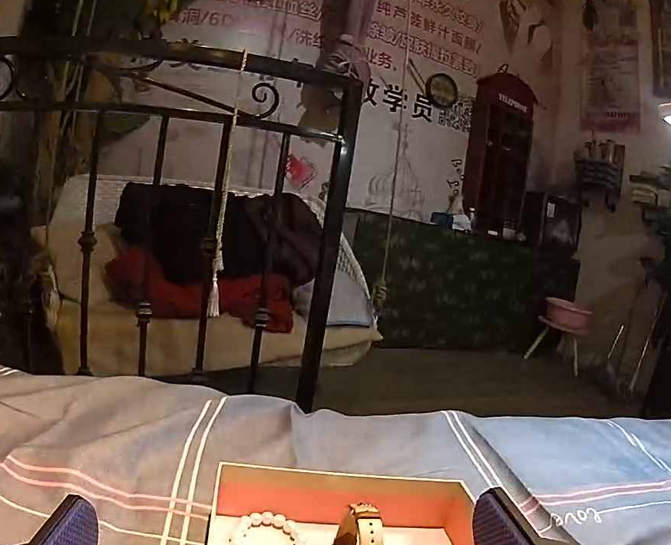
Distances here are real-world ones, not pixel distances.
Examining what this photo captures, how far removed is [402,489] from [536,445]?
27.1 cm

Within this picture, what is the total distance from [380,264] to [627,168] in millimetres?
2031

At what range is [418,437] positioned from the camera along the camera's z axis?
1.637ft

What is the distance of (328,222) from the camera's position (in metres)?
0.924

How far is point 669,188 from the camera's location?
8.022ft

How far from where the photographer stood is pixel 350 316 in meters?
1.550

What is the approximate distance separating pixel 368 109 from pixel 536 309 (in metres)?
1.688

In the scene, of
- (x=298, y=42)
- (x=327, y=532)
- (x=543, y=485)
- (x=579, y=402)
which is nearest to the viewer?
(x=327, y=532)

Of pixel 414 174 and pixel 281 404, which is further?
pixel 414 174

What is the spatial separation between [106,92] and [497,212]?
2.545 meters

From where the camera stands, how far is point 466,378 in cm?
232.5

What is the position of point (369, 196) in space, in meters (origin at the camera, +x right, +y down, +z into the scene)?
(0.213, -0.475, 2.896)

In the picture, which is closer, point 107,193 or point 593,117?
point 107,193

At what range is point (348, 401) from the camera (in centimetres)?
180.8

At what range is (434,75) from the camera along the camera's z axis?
116.51 inches

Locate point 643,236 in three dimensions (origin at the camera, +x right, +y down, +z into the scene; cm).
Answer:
(207.6, -33.8, 270.0)

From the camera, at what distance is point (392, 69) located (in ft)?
9.279

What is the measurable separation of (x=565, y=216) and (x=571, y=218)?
0.071 m

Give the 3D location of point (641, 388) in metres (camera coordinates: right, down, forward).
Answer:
(1.922, 0.612, 2.426)

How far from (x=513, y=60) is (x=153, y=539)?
12.387 ft

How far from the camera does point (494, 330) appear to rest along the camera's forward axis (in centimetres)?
287.0

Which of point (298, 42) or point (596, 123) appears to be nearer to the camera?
point (298, 42)

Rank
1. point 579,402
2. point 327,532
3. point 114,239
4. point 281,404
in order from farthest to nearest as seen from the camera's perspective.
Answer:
point 579,402 > point 114,239 > point 281,404 > point 327,532
